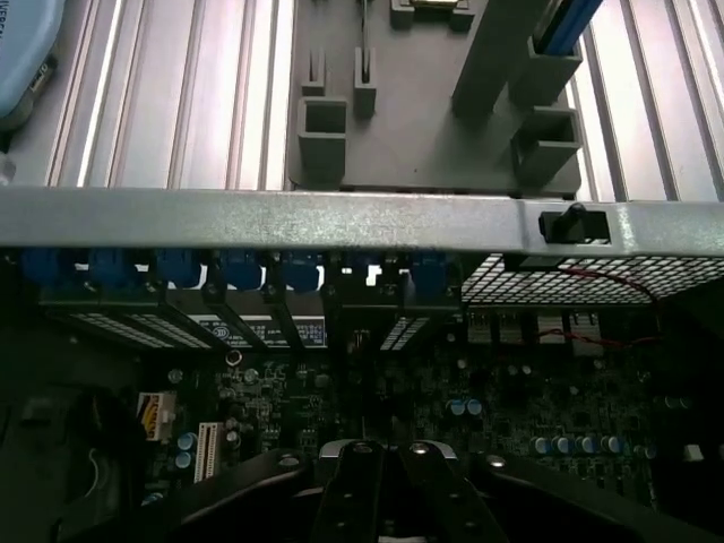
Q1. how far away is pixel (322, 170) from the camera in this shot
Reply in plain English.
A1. 29.6 centimeters, roughly.

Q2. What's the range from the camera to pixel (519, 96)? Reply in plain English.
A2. The camera is 32.7 centimeters from pixel (519, 96).

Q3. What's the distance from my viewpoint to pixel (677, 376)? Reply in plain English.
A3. The depth is 26.1 centimeters.

